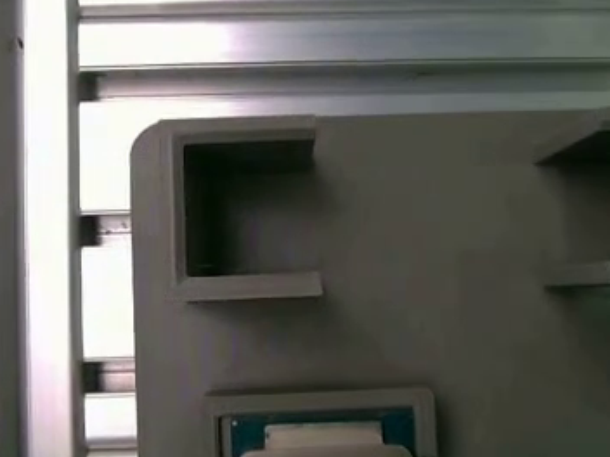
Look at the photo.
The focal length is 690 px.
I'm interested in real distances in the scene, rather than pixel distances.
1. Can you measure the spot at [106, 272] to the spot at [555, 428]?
About 12.7 centimeters
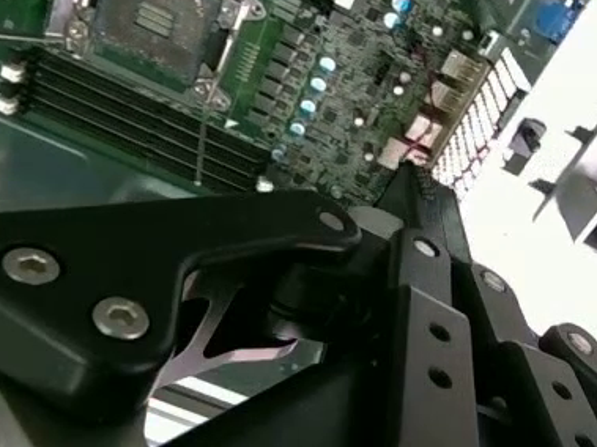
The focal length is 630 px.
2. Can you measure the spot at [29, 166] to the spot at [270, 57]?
About 14.4 centimeters
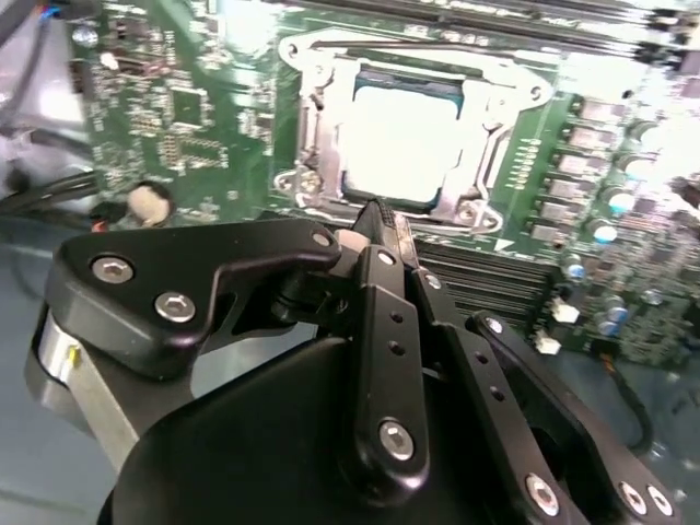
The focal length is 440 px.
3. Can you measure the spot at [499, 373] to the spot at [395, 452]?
About 4.1 centimeters
